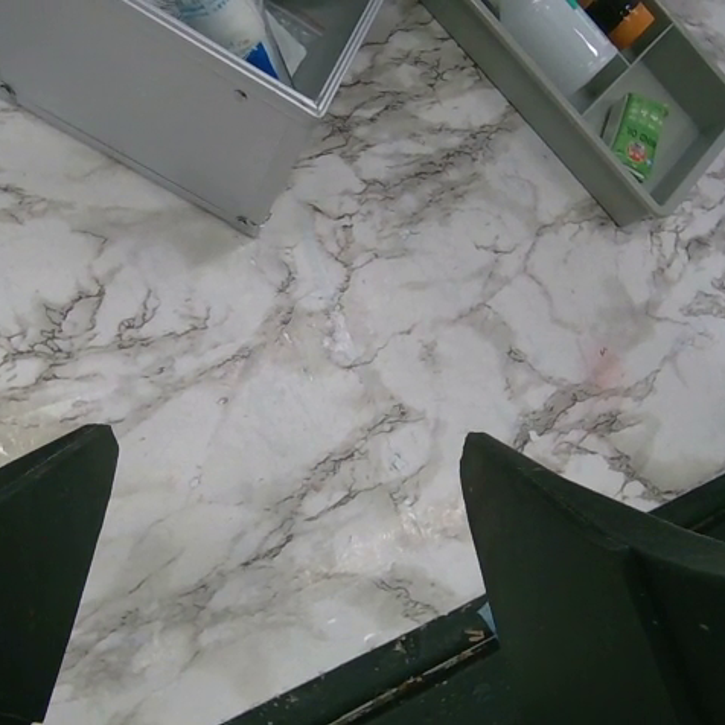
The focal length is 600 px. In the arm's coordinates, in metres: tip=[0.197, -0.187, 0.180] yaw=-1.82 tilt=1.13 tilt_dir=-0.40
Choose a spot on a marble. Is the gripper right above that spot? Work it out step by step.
Marble: pixel (291, 381)
Spot straight below the gripper: (196, 481)
Offset right in the image ≈ 0.049 m
Offset up in the image ≈ 0.054 m
Image right, in the arm's axes = (cos(yaw), sin(yaw)) = (cos(-1.82), sin(-1.82)) = (-0.247, -0.969)
Image up, in the arm's axes = (-sin(yaw), cos(yaw)) = (0.969, -0.247)
Move = offset right * image right + offset up * image up = 0.049 * (-0.247, -0.969) + 0.054 * (0.969, -0.247) = (0.040, -0.061) m
Target = tip + move = (0.197, -0.187) + (0.040, -0.061) = (0.237, -0.248) m
Distance to move = sqrt(0.040^2 + (-0.061)^2) = 0.073 m
Lined up (within 0.02 m)? 0.073 >= 0.02, so no
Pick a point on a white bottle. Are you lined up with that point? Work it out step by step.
White bottle: pixel (555, 31)
Spot straight below the gripper: (196, 481)
Offset right in the image ≈ 0.211 m
Offset up in the image ≈ 0.286 m
Image right, in the arm's axes = (cos(yaw), sin(yaw)) = (cos(-1.82), sin(-1.82)) = (-0.247, -0.969)
Image up, in the arm's axes = (-sin(yaw), cos(yaw)) = (0.969, -0.247)
Move = offset right * image right + offset up * image up = 0.211 * (-0.247, -0.969) + 0.286 * (0.969, -0.247) = (0.225, -0.275) m
Target = tip + move = (0.197, -0.187) + (0.225, -0.275) = (0.422, -0.462) m
Distance to move = sqrt(0.225^2 + (-0.275)^2) = 0.355 m
Lined up (within 0.02 m)? 0.355 >= 0.02, so no
